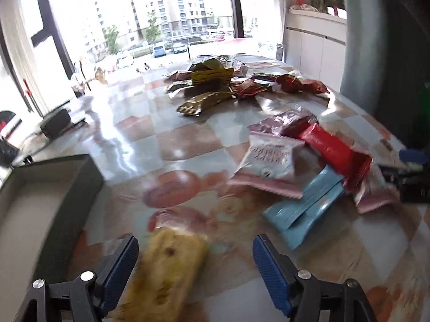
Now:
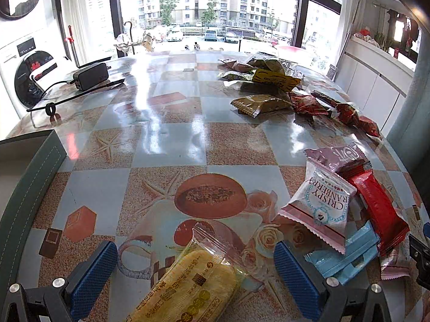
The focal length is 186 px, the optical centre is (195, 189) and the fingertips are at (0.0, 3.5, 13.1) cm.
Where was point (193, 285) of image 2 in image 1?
[166, 257]
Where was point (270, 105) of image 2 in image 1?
[211, 101]
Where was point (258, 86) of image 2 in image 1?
[200, 87]
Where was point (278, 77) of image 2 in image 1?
[215, 74]
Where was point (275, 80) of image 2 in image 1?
[213, 77]
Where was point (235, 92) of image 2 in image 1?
[181, 100]
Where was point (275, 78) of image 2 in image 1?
[211, 75]
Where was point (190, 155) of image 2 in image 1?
[150, 163]
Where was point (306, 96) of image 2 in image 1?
[244, 81]
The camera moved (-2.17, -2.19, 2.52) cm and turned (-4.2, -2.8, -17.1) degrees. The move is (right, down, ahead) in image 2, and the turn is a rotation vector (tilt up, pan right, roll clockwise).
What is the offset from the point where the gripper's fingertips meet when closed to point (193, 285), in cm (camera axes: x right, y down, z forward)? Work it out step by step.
Same point in image 1: (166, 257)
Lens distortion: too large to triangulate
Estimated depth ~ 8.7 cm
Right of the camera ~ -0.1 cm
Down from the camera ~ 4.9 cm
Offset = (right, down, depth) - fingertips = (-0.1, 4.9, 8.7) - (0.0, 3.5, 13.1) = (-0.1, 1.4, -4.4) cm
Would closing now pinch that exact spot? maybe
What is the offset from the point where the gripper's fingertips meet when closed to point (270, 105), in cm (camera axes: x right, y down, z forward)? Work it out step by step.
Same point in image 1: (211, 101)
Lens distortion: too large to triangulate
Estimated depth ~ 19.8 cm
Right of the camera ~ 9.2 cm
Down from the camera ~ -10.3 cm
Offset = (right, down, depth) - fingertips = (9.2, -10.3, 19.8) - (0.0, 3.5, 13.1) = (9.2, -13.8, 6.7) cm
Would closing now pinch that exact spot? no
